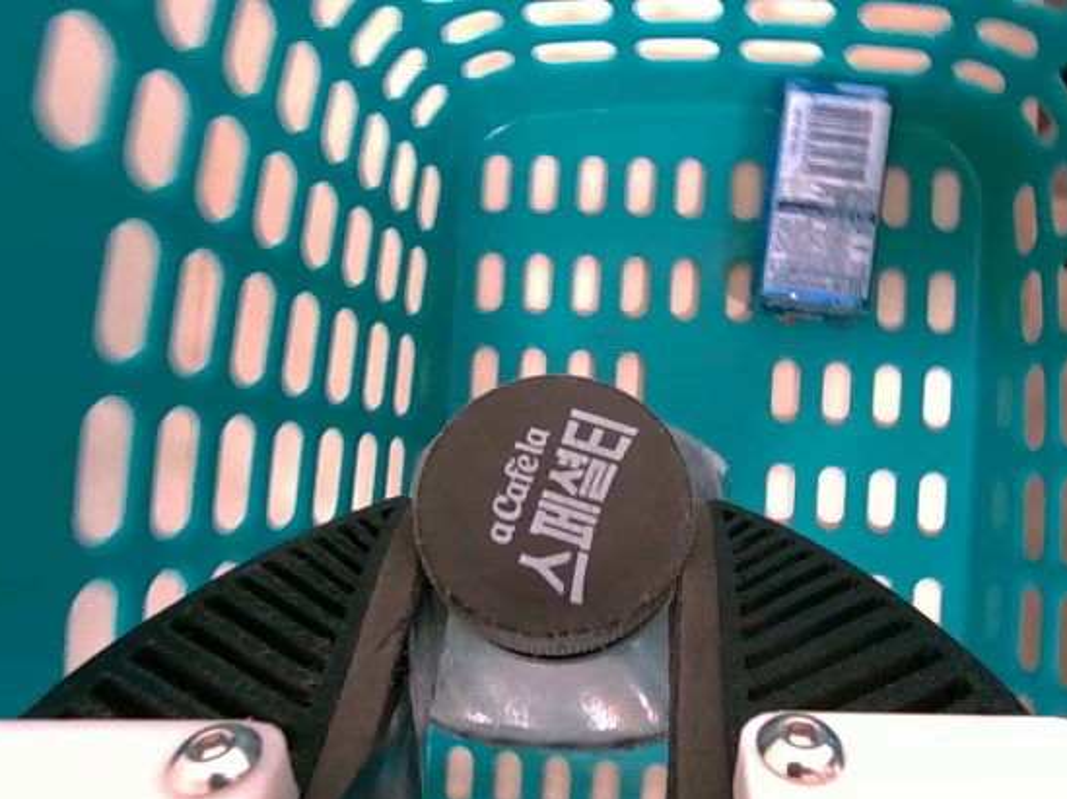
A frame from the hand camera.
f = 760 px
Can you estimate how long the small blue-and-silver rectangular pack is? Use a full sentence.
The real-world length of the small blue-and-silver rectangular pack comes to approximately 3.0 inches.
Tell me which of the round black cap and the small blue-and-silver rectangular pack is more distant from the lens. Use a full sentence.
For the round black cap versus the small blue-and-silver rectangular pack, the deeper object is the small blue-and-silver rectangular pack.
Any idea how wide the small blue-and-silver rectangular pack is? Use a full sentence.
For the small blue-and-silver rectangular pack, the width is 1.4 inches.
